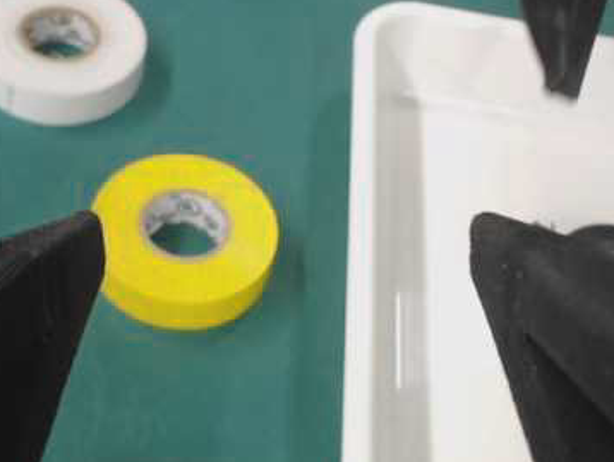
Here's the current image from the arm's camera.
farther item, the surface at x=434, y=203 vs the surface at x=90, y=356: The surface at x=434, y=203.
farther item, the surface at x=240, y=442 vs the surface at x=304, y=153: The surface at x=304, y=153.
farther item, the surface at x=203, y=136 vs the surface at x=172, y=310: The surface at x=203, y=136.
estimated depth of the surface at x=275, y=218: 447 millimetres.
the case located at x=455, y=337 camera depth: 452 millimetres.
